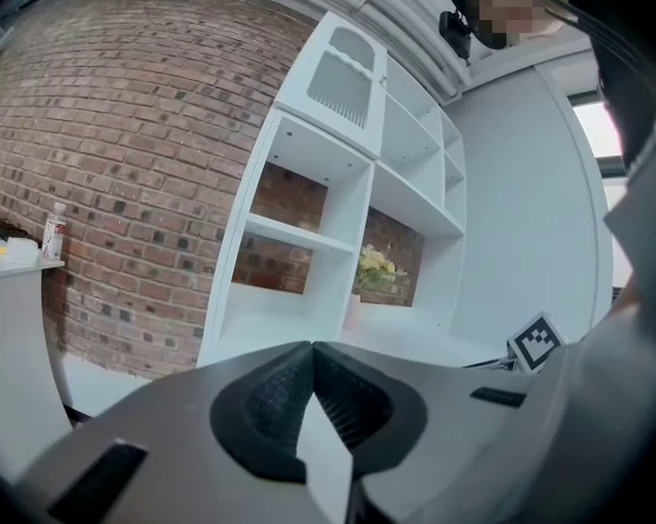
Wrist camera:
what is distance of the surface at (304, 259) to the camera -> Looks like 68.9 cm.
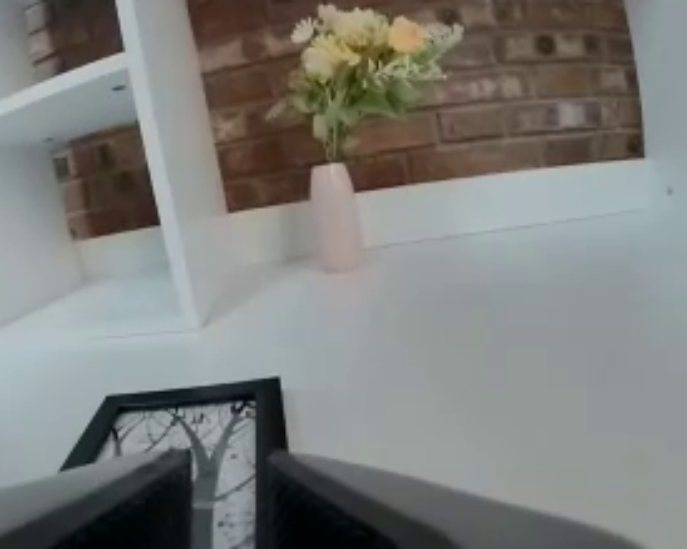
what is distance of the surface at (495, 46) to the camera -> Looks like 57.4 cm.
